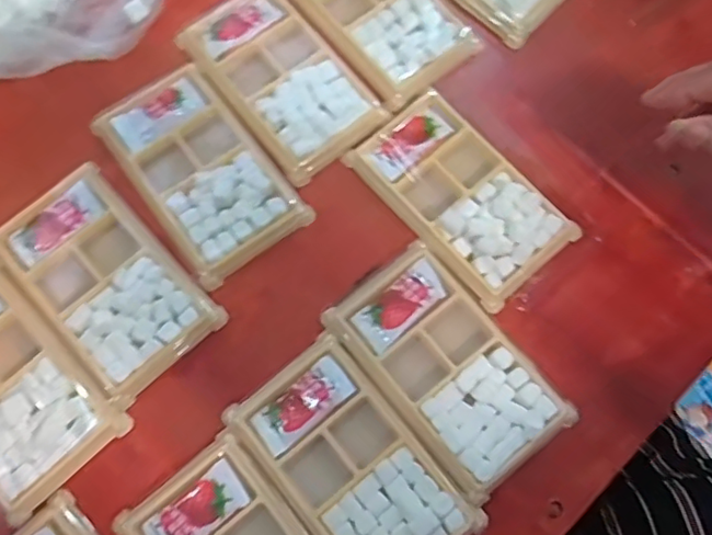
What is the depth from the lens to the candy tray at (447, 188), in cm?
39.5
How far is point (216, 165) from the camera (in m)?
0.394
